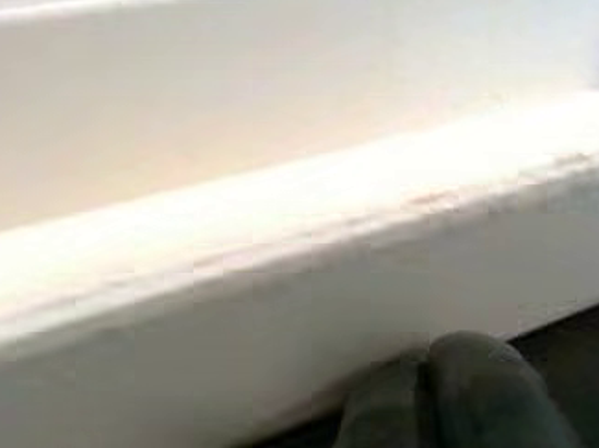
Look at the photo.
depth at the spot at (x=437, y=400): 7 centimetres.
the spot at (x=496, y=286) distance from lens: 9 centimetres.
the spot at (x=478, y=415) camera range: 7 centimetres.
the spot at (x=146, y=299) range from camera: 6 centimetres.
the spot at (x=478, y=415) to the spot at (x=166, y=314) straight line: 3 centimetres.
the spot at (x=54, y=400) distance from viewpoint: 7 centimetres.
